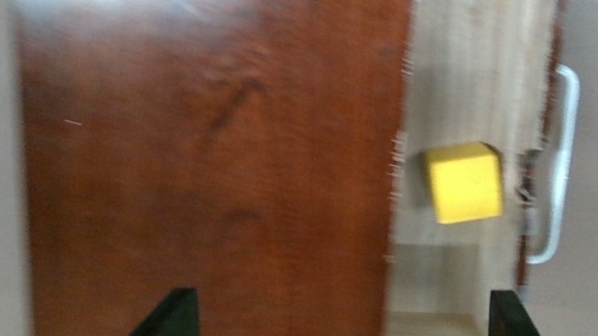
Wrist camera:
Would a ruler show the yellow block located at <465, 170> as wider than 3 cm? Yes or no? Yes
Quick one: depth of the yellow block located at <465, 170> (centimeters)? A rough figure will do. Somewhere near 39 cm.
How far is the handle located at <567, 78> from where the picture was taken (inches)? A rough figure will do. Somewhere near 21 in.
